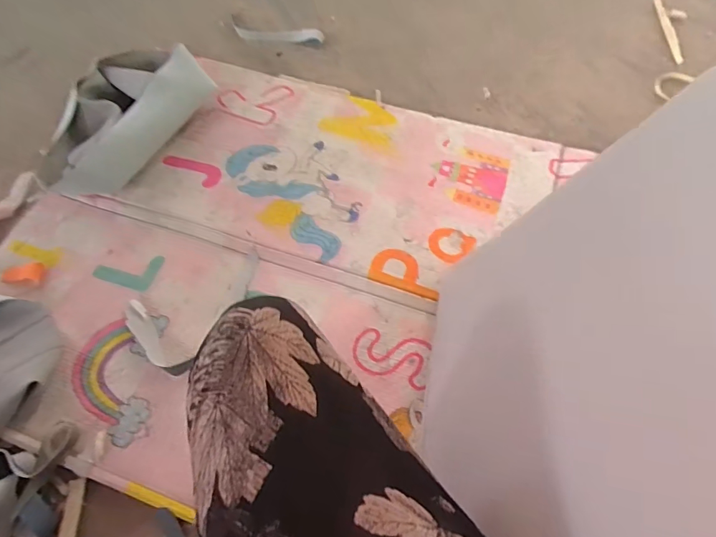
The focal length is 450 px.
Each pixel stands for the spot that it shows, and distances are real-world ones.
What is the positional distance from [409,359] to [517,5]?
2.979 feet

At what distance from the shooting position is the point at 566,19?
3.480 feet

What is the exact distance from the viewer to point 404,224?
30.21 inches

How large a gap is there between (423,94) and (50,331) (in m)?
0.83

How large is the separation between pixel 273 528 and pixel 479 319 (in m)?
0.33

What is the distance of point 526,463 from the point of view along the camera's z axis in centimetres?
41.3

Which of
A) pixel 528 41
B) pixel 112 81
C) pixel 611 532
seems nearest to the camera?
pixel 611 532

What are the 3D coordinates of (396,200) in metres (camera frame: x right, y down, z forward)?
(0.067, -0.120, 0.792)

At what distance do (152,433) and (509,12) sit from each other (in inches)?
45.31

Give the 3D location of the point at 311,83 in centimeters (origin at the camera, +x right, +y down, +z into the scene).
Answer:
(-9.7, -38.5, 93.4)

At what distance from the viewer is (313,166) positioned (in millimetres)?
846

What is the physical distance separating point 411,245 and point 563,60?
617mm

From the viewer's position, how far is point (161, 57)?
0.91 m

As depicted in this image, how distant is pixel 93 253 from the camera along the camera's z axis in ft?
2.65

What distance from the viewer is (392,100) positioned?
0.95 meters

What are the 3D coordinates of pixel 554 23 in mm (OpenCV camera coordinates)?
(462, -576, 1057)

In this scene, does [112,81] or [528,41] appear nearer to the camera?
[112,81]

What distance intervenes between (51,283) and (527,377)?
80.4cm

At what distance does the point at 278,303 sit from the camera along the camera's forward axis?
391 mm

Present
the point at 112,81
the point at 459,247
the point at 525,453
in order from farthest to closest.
1. the point at 112,81
2. the point at 459,247
3. the point at 525,453

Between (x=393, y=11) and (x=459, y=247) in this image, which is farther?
(x=393, y=11)

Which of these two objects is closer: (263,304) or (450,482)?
(263,304)

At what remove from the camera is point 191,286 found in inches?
29.63
